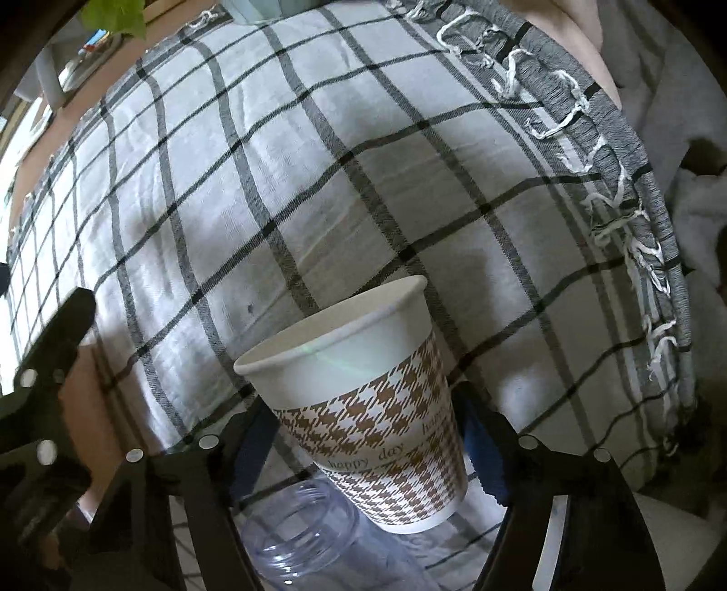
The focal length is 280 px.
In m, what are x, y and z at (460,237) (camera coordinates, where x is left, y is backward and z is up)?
(-0.047, -0.131, 0.037)

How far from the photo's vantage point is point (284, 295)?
0.130 m

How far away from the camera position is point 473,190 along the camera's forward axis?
13.1cm

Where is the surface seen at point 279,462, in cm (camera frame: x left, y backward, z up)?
(4.8, -13.2, -8.2)

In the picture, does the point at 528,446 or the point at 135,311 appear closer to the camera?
the point at 528,446

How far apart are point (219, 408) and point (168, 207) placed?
121 mm

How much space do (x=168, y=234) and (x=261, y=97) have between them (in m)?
0.103

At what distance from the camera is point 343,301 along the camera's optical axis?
0.126 meters

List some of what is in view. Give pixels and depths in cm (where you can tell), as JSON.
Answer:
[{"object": "checked cloth", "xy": [318, 182], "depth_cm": 13.0}, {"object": "paper cup", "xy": [368, 404], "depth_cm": 7.2}, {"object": "clear plastic jar", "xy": [309, 537]}]

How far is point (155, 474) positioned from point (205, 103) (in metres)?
0.210

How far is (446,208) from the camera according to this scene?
13.1cm

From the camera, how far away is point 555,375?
0.135 meters

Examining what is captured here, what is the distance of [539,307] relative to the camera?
13.3 cm

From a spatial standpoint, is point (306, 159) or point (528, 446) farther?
point (306, 159)

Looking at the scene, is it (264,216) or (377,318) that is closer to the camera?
(377,318)

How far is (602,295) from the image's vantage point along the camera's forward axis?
5.18 inches

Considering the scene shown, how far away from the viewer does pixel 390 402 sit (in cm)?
7.3

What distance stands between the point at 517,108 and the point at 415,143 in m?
0.085
